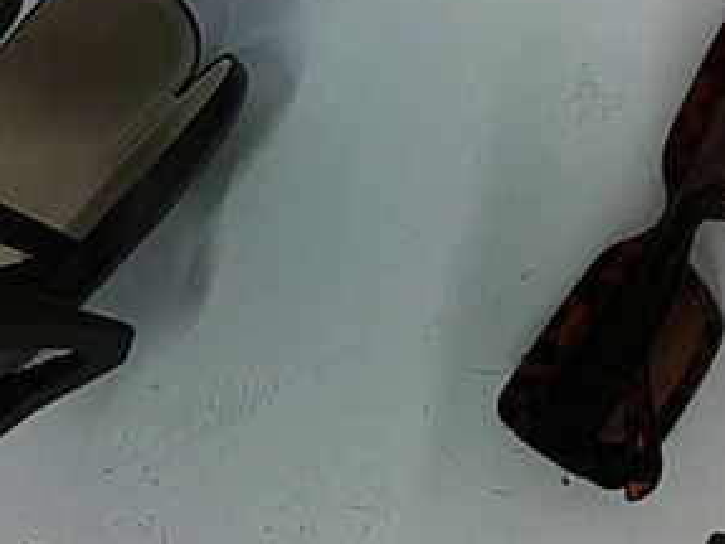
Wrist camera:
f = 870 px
<question>Checking: how far is the spot at (648, 489) from my camera right now (metres)?</question>
<answer>Maybe 0.207 m.</answer>
<question>Could you estimate how far the spot at (630, 142) is from the camera (metres)?</question>
<answer>The depth is 0.244 m.</answer>
<question>Is the spot at (197, 109) less than 0.12 m out from the lens? Reply YES or NO.</question>
<answer>NO</answer>
<question>Could you check if the spot at (235, 290) is closer to the camera than 0.5 m? Reply YES or NO.</question>
<answer>YES</answer>
<question>what's the gap in depth from the spot at (625, 522) to the spot at (172, 467)
Answer in metres.</question>
<answer>Approximately 0.055 m.</answer>
<question>Not the pixel distance, the real one: how far is the spot at (648, 489) from the spot at (172, 467) (metres)?</question>
<answer>The distance is about 0.153 m.</answer>
